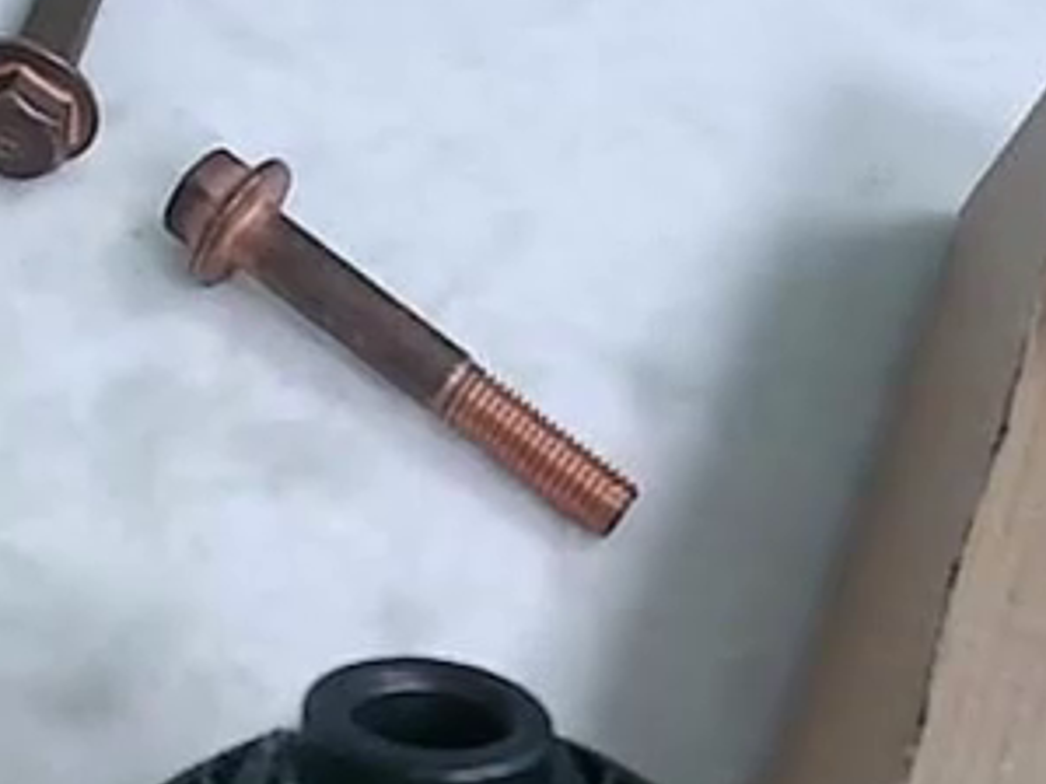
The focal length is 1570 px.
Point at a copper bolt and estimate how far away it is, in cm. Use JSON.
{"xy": [225, 211], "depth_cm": 20.7}
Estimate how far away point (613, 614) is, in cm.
20.4
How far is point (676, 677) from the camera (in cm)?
20.2
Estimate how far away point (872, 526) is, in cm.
20.7
